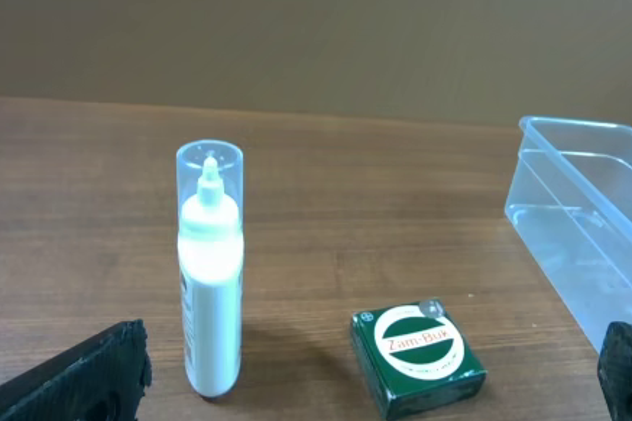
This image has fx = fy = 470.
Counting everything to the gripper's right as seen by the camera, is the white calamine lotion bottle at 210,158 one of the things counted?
no
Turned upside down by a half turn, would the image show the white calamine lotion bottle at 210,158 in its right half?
yes
